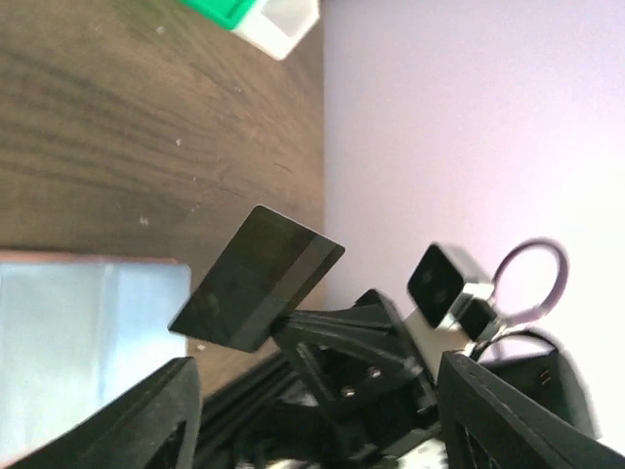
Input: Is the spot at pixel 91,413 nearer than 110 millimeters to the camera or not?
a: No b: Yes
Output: a
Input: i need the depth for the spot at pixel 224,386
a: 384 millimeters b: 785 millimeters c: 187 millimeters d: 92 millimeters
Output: a
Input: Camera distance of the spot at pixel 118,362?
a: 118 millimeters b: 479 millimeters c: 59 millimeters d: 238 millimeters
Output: d
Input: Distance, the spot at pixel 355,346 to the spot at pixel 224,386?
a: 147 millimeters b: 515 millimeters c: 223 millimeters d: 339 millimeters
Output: c
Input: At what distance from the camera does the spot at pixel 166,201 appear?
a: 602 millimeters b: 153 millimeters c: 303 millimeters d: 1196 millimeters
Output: c
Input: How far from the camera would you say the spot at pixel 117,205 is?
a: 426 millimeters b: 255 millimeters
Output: b
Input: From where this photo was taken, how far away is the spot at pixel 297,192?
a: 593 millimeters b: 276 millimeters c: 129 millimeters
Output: a
